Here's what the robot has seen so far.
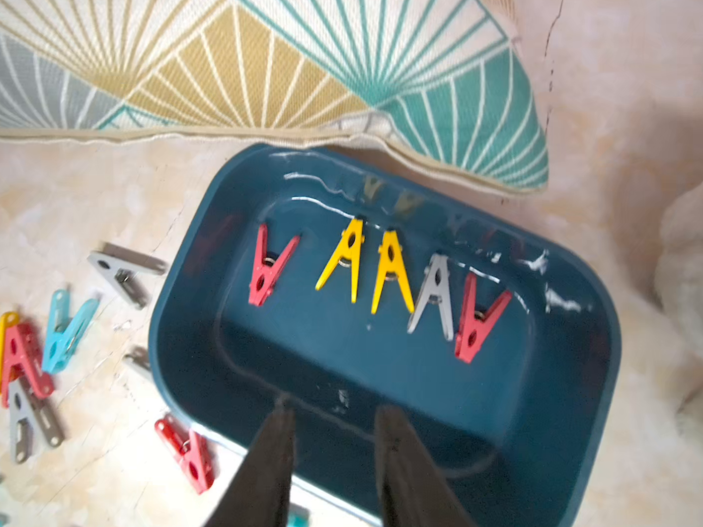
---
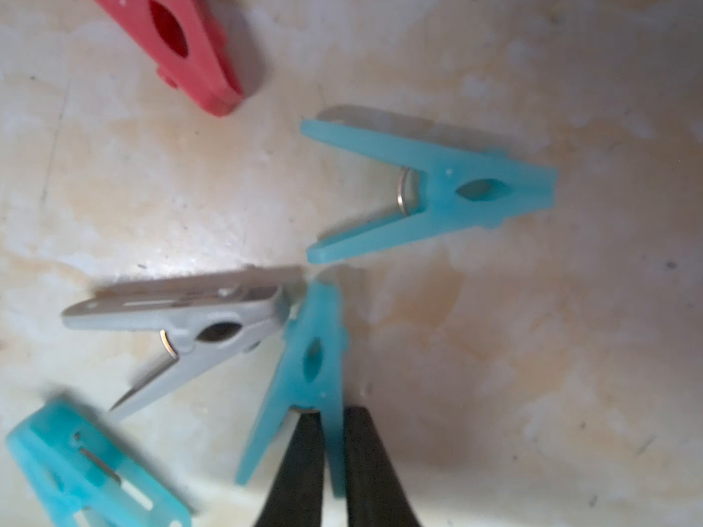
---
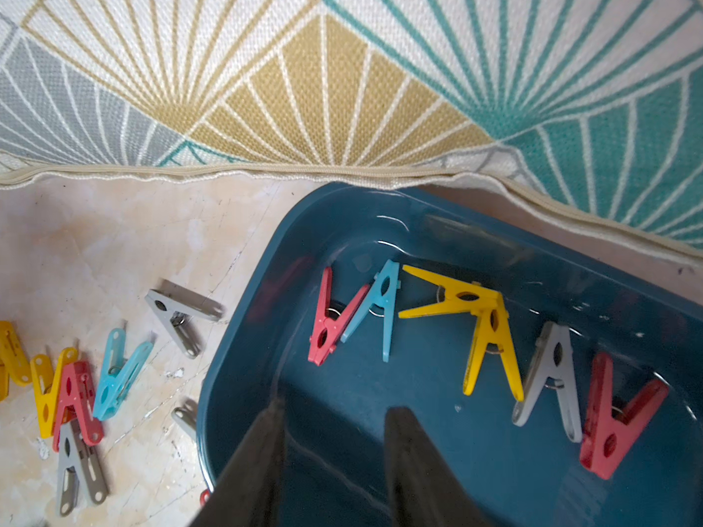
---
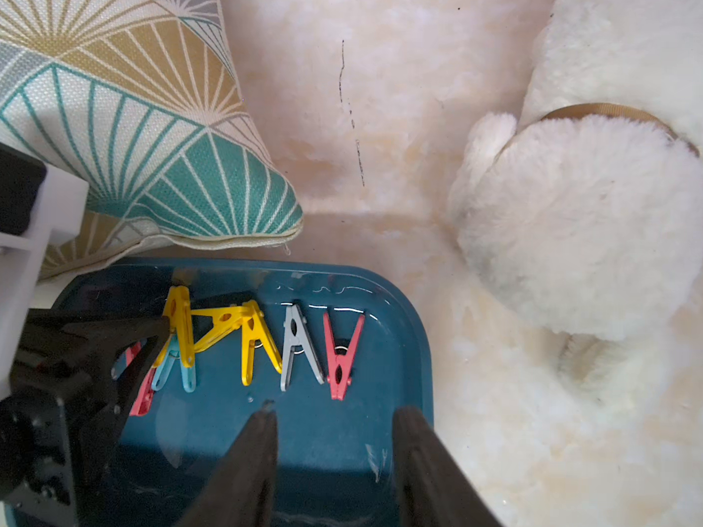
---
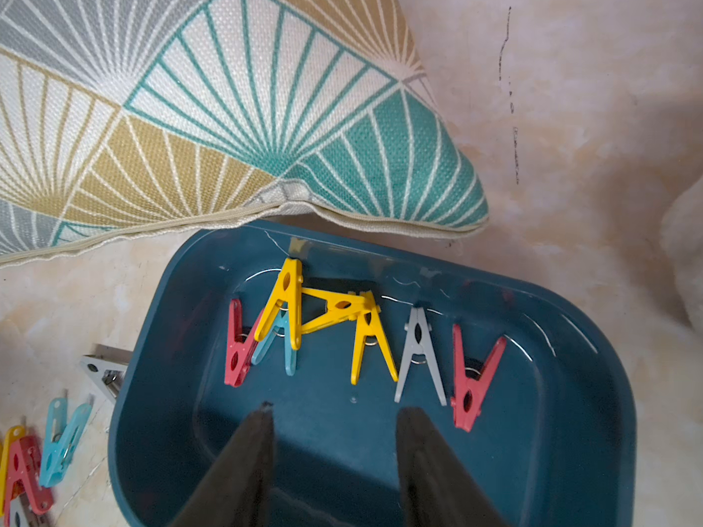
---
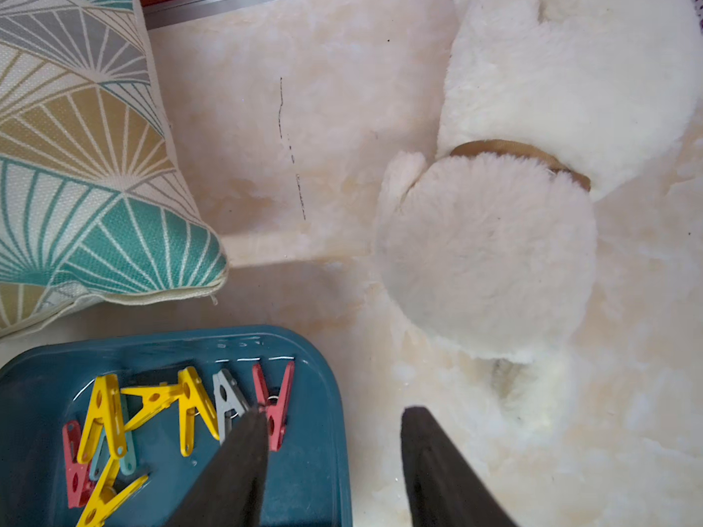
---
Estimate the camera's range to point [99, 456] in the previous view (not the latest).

24.9 cm.

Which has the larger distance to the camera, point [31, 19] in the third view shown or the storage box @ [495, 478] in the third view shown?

The storage box @ [495, 478] in the third view shown.

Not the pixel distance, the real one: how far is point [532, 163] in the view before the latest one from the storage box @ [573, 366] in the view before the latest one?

13.4 cm.

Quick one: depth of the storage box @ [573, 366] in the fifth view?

18.1 cm.

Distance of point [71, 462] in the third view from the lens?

22.3 cm.

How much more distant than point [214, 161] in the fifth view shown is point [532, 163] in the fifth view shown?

9.3 cm.

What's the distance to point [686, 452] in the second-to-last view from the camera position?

20.0 cm.

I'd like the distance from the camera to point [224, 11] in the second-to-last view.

12.9 cm.

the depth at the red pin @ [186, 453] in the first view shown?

23.2 cm.

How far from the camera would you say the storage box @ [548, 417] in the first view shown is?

21.4 cm.

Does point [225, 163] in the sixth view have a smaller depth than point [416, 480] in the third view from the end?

No.

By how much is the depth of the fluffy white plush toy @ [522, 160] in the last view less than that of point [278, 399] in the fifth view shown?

5.5 cm.

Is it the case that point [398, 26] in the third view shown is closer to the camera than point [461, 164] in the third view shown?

Yes.

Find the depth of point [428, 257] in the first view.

25.4 cm.

